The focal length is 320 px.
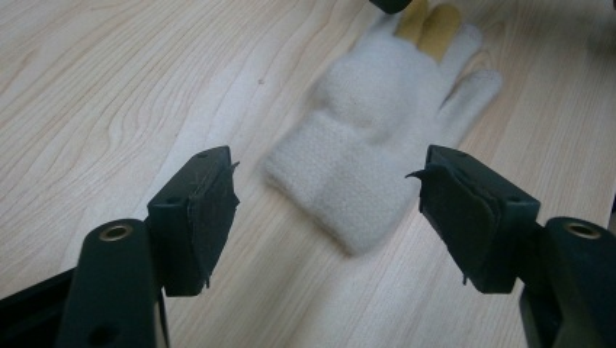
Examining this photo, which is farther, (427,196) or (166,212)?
(427,196)

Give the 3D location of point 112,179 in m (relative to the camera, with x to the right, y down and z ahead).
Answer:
(-0.106, 0.003, 0.169)

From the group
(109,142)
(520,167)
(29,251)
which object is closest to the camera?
(29,251)

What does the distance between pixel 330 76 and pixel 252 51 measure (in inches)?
2.60

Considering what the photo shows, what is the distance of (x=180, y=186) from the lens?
8.0 cm

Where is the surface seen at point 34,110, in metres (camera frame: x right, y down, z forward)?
(-0.155, -0.036, 0.177)

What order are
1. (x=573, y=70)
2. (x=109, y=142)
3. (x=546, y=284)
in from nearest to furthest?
1. (x=546, y=284)
2. (x=109, y=142)
3. (x=573, y=70)

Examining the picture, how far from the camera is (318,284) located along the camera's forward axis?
16.4cm

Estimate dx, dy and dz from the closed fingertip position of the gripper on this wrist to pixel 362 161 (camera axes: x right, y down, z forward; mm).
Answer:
(25, -2, 65)

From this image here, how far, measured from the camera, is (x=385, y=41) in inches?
7.94

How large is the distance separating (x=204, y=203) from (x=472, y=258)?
2.73 inches

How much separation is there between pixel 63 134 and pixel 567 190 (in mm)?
310

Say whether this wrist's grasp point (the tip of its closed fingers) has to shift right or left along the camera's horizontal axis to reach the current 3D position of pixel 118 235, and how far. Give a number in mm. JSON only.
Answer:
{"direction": "left", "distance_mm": 49}

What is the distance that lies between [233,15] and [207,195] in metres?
0.184

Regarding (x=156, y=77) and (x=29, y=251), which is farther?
(x=156, y=77)

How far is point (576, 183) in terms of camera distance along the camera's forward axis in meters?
0.208

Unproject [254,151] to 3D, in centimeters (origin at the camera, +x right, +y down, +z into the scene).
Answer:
(-3.1, -1.3, 18.6)

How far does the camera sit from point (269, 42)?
215 mm

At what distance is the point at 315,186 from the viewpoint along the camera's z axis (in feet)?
0.542

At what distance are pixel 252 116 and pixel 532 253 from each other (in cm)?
15.9

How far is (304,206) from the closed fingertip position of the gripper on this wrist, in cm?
6.2

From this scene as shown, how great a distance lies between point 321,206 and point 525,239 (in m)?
0.100

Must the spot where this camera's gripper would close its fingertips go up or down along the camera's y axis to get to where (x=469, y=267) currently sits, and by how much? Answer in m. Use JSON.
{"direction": "down", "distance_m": 0.029}

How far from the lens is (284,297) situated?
0.159 m

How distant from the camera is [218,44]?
210 millimetres

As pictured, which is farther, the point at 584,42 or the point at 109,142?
the point at 584,42

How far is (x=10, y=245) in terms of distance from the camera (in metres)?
0.151
